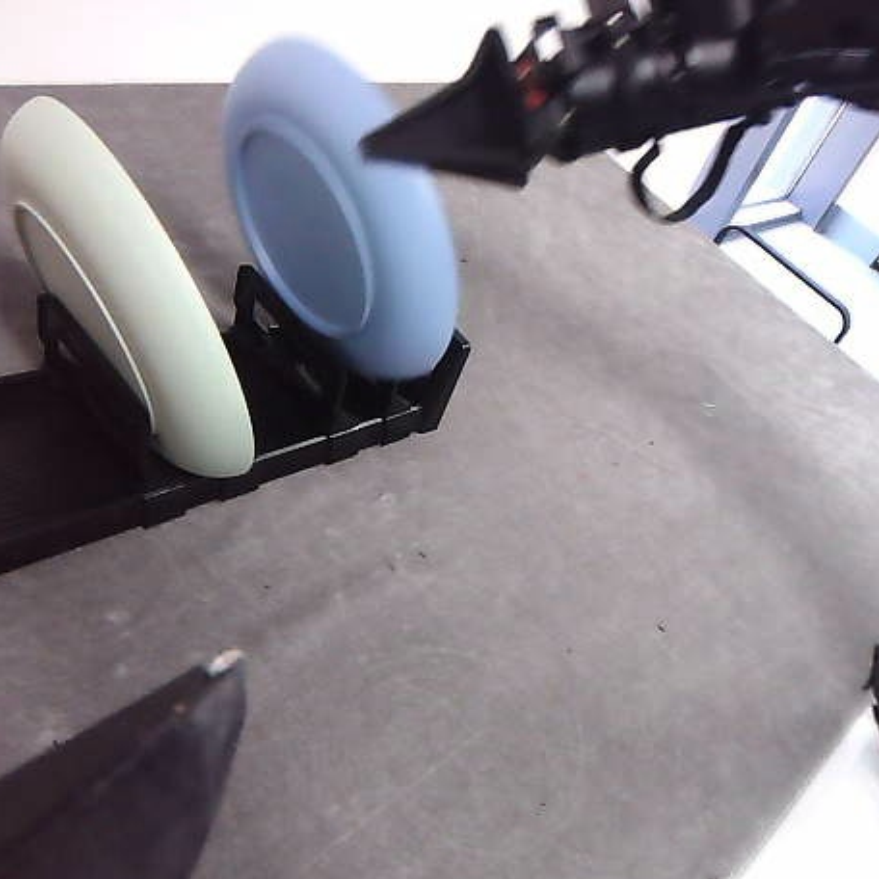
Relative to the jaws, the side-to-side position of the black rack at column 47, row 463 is 27.7 centimeters left.
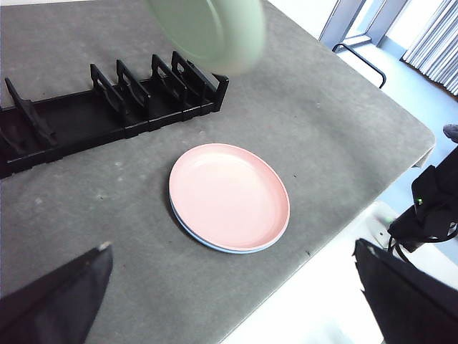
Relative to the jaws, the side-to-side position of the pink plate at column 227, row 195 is 1.2 centimeters left.
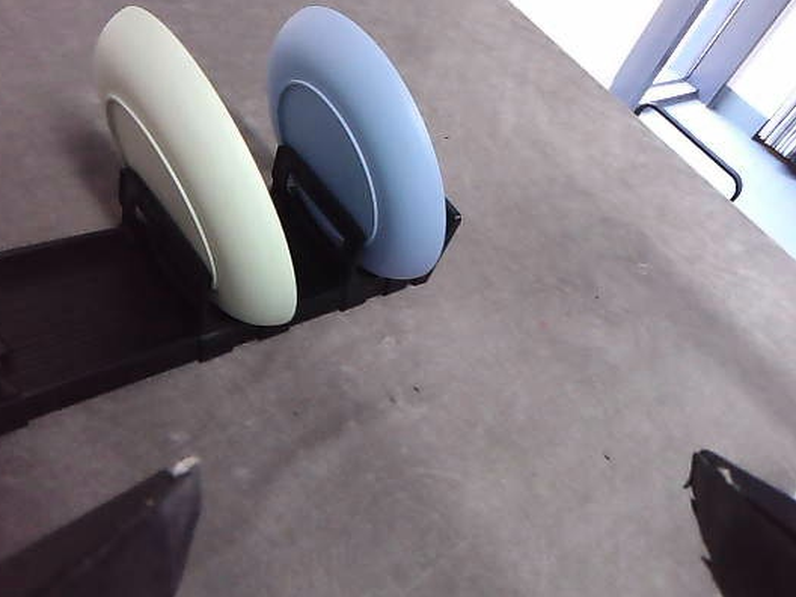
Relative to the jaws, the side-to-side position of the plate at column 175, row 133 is 13.2 centimeters left.
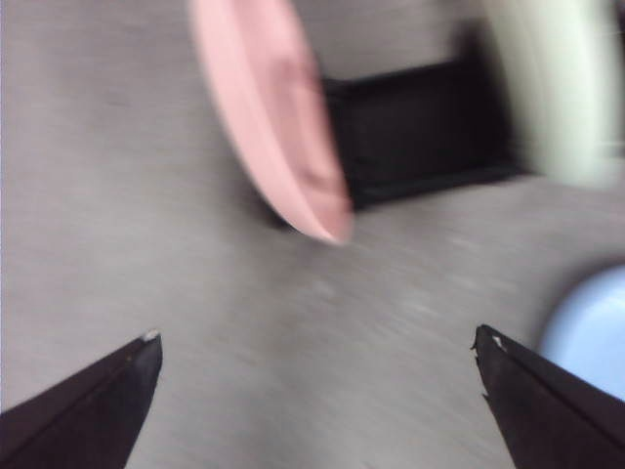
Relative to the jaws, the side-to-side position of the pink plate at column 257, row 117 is 2.9 centimeters left.
